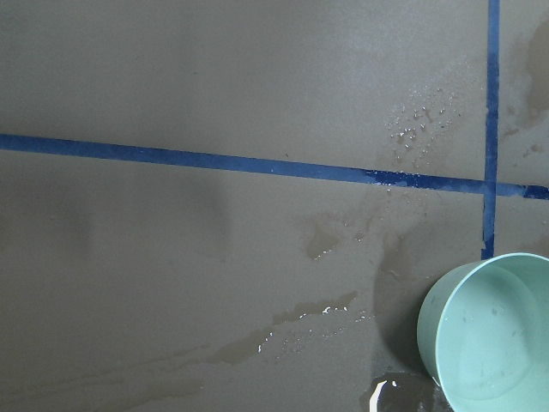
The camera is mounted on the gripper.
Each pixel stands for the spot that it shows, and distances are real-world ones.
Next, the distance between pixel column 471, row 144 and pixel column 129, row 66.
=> 25.1 cm
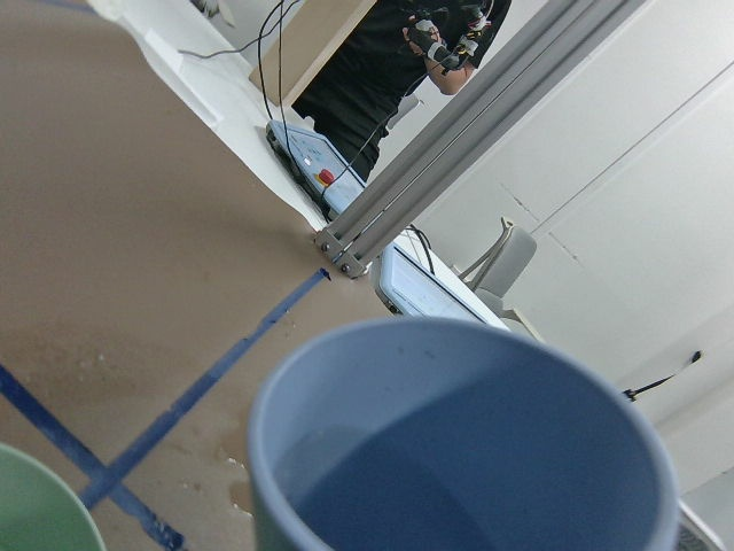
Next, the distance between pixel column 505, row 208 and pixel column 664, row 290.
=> 80.2 cm
